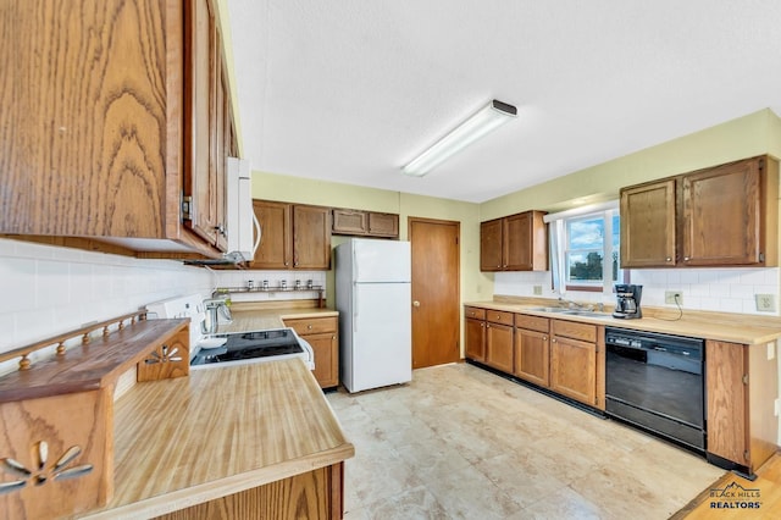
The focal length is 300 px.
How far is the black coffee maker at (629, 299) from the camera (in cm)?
266.0
